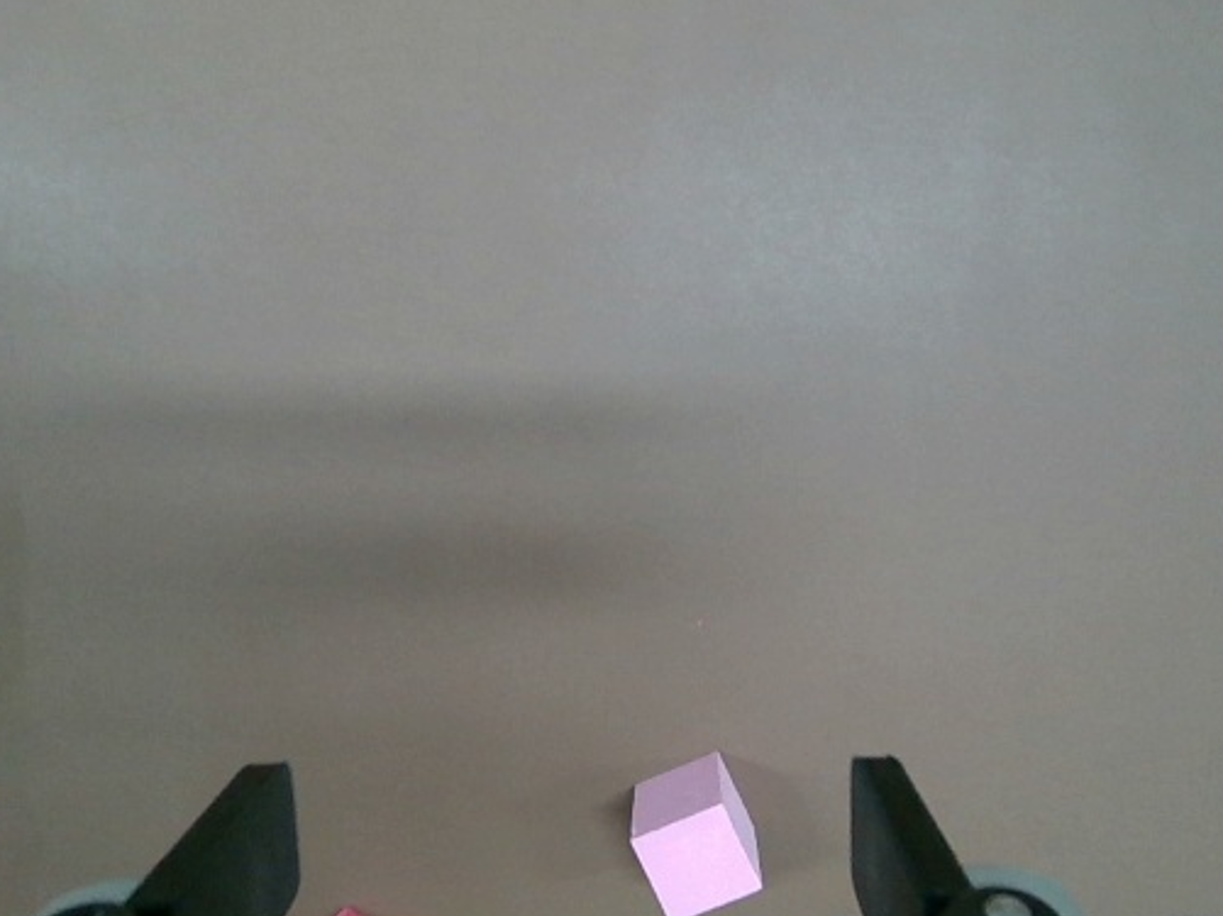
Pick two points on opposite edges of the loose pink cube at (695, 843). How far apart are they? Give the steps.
True size ≈ 8.2 cm
Edge pixels: (667, 773), (721, 907)
Size in pixels = sqrt((721 - 667)^2 + (907 - 773)^2) = 144 px
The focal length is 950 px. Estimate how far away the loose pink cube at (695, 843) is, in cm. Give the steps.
Distance = focal length * true size / size in pixels = 950 * 8.2 / 144 = 54.1 cm
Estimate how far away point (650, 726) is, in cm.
60.6
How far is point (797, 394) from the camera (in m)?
0.575
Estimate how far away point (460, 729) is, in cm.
61.0
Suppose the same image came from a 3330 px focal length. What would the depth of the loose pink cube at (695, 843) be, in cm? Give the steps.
Distance = focal length * true size / size in pixels = 3330 * 8.2 / 144 = 189.6 cm
